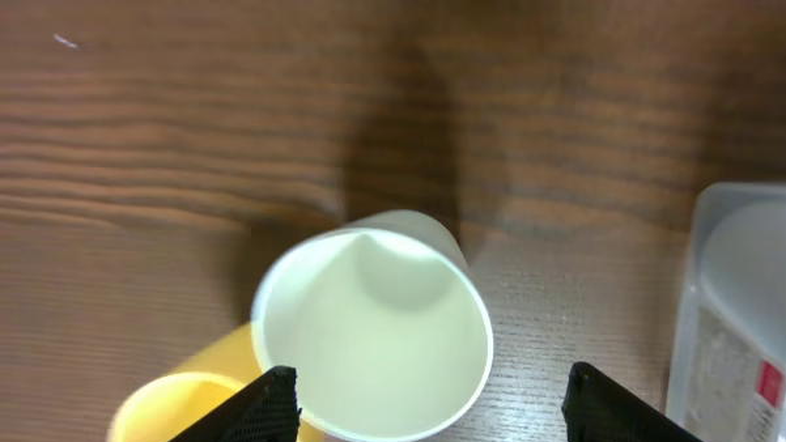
In this image, the depth of the pale white cup is roughly 21.0 centimeters.
The arm's lateral step to align the jaws with the pale white cup is 2.5 centimeters left.
